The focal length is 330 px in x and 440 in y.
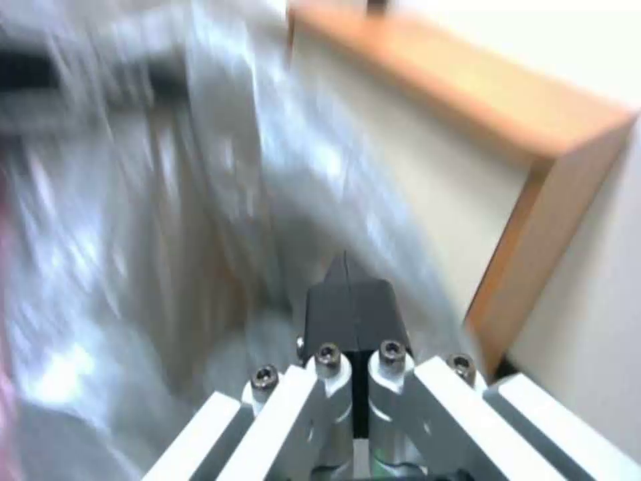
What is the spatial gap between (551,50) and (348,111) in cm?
36.2

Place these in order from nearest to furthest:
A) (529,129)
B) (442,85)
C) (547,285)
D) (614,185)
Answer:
(529,129), (442,85), (614,185), (547,285)

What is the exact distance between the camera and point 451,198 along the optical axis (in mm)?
342

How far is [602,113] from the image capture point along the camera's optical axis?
0.39 m

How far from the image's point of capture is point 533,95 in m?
0.37

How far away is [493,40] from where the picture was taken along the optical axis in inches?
22.77

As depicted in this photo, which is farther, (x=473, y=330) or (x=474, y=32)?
(x=474, y=32)

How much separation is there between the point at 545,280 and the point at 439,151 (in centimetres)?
38.2

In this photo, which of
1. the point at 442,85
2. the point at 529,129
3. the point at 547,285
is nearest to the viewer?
the point at 529,129

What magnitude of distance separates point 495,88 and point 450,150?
0.08 metres

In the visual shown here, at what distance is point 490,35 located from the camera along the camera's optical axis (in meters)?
0.58

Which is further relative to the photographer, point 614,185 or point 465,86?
point 614,185

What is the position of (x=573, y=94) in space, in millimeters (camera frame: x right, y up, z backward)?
(338, 147, -429)

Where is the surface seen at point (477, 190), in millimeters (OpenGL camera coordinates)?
(154, 38, -317)

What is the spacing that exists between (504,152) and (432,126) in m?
0.08

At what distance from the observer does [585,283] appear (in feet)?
1.80

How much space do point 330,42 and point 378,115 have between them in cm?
9.7

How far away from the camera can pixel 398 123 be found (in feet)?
1.22

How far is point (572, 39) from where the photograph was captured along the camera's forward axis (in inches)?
19.50

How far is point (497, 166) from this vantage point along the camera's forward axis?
29.8cm

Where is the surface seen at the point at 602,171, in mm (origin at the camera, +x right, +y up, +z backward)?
(400, 75, -455)

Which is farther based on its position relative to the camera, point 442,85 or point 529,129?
point 442,85

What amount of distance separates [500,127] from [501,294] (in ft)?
0.50
